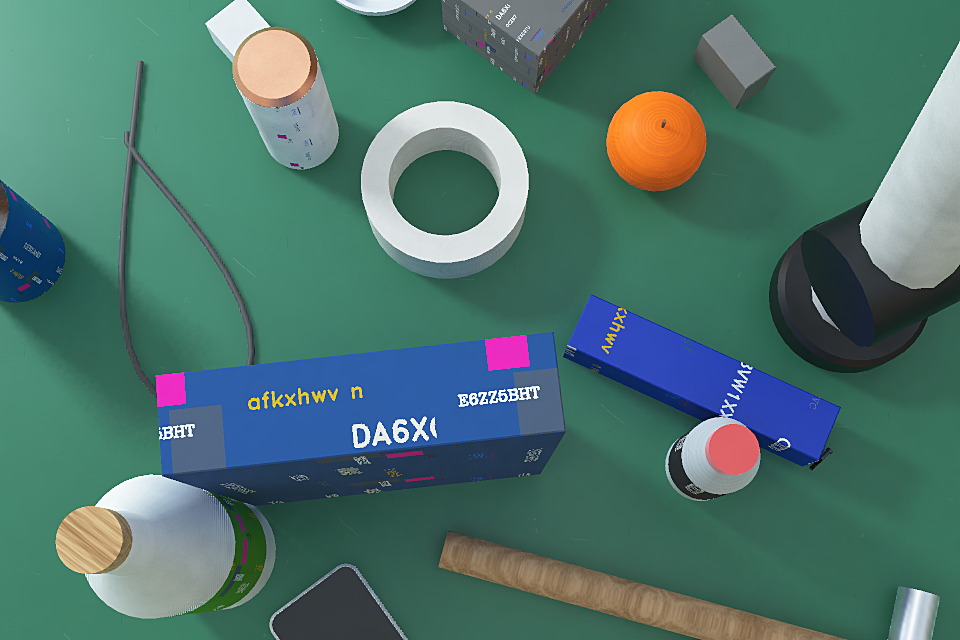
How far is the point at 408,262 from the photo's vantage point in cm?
89.5

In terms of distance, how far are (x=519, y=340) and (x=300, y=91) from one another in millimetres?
260

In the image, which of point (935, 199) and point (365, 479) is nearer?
point (935, 199)

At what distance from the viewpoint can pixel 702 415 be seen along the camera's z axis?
34.63 inches

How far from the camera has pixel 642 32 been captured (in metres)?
0.953

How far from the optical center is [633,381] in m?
0.876

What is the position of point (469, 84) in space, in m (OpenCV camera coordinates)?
(-0.008, -0.171, 0.945)

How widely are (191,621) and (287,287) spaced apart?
0.773 ft

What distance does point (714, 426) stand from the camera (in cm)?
79.8

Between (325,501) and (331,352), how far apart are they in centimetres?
10.3

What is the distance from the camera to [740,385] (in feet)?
2.812

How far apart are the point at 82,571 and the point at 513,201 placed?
1.330 feet

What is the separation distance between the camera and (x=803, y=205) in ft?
3.045

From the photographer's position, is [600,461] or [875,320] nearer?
[875,320]

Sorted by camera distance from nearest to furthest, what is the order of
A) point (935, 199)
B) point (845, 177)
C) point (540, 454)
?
point (935, 199) → point (540, 454) → point (845, 177)

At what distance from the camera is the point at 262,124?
847 mm

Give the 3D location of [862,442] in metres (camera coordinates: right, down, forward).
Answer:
(0.262, 0.084, 0.896)
